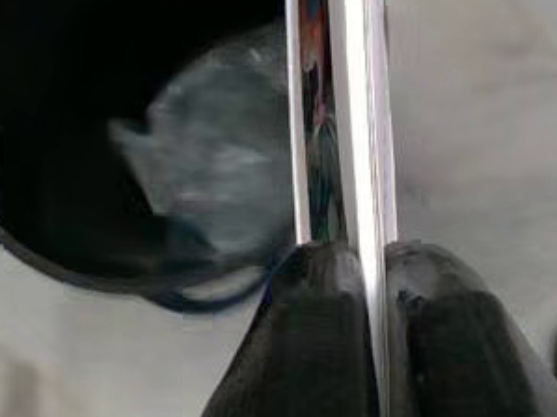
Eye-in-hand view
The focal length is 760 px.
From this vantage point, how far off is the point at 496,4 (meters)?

The point at 496,4 sits about 0.715 m away.

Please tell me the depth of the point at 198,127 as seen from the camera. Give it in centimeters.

About 64.8 cm from the camera.

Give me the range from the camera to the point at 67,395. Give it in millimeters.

It's about 782 mm away.

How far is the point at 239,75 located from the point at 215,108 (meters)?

0.035 m or so.

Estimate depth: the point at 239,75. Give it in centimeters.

I'd estimate 63.5 cm.

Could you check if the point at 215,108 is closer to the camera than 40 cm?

no

